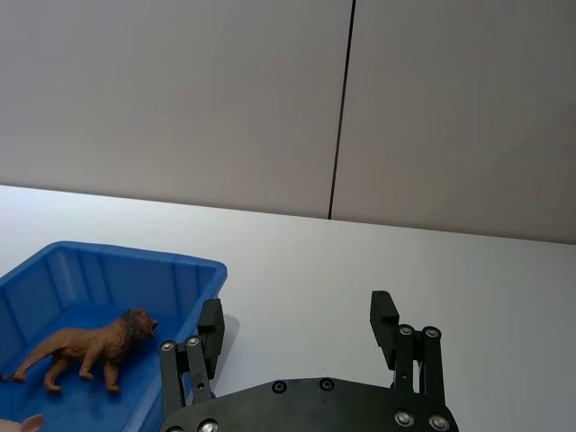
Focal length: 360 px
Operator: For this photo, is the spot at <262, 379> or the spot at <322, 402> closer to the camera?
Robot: The spot at <322, 402>
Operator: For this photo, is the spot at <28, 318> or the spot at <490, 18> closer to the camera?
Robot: The spot at <28, 318>
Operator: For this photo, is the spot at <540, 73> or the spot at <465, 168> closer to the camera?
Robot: The spot at <540, 73>
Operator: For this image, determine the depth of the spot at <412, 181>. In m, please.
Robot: Approx. 0.525 metres
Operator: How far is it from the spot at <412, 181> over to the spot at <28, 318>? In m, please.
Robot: Approx. 0.489 metres
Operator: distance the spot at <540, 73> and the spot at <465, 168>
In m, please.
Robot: Approx. 0.142 metres
